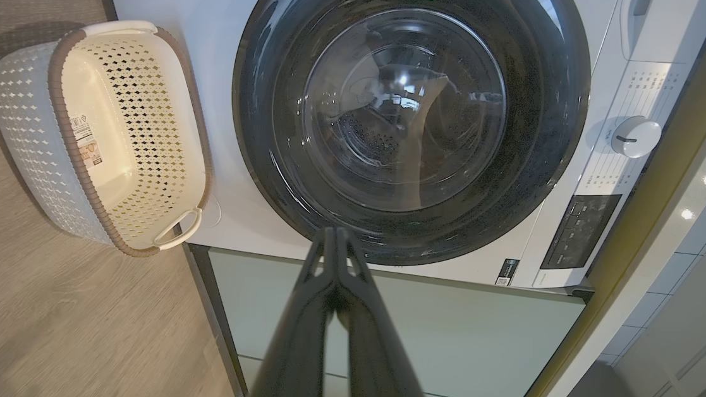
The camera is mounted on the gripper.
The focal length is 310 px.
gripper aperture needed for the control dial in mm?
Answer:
About 57 millimetres across.
